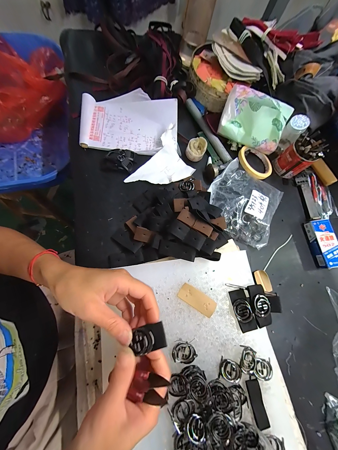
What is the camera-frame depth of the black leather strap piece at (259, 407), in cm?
23.9
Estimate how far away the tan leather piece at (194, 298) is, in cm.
27.1
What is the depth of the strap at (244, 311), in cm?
27.0
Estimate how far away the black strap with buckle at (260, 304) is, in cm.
27.1
